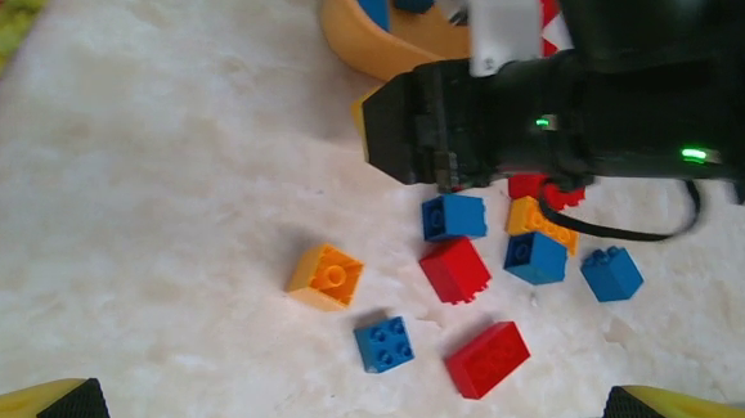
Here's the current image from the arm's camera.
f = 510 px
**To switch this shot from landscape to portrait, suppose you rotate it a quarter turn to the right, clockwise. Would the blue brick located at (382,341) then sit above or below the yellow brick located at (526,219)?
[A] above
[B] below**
[A]

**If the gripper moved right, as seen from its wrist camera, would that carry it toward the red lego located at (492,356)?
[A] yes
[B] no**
[A]

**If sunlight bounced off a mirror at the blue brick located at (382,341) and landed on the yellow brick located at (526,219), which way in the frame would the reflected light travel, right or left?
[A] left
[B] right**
[B]

